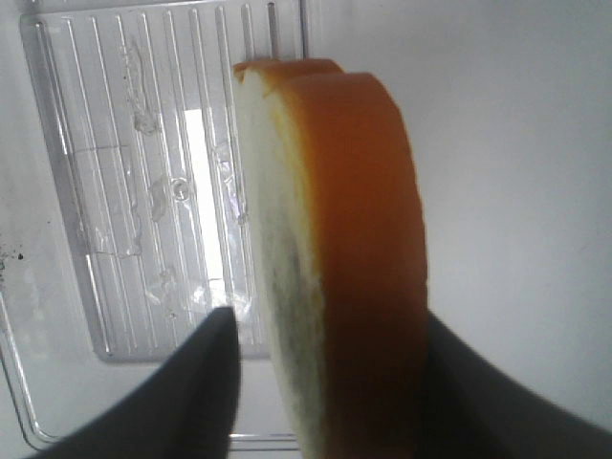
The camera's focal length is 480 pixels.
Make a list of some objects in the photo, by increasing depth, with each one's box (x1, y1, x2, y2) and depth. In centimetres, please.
clear plastic tray: [0, 0, 612, 449], 20.5 cm
clear plastic tray: [0, 0, 306, 450], 21.3 cm

